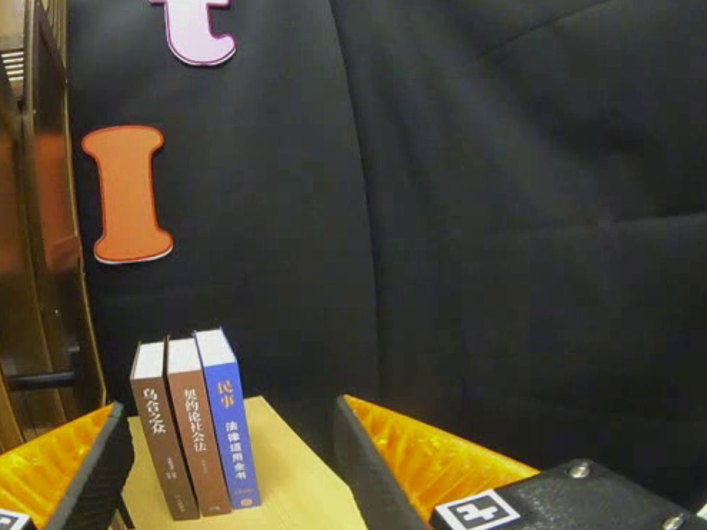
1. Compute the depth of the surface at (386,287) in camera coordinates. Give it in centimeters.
roughly 117.4cm
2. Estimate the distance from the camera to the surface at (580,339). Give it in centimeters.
roughly 74.1cm
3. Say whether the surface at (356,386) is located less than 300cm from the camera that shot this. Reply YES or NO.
YES
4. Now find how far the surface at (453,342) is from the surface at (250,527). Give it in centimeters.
roughly 63.2cm
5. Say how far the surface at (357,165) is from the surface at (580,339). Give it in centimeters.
roughly 71.4cm
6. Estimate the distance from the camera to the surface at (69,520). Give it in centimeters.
roughly 7.6cm
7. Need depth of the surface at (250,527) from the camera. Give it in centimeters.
roughly 54.2cm
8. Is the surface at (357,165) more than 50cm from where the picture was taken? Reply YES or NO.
YES
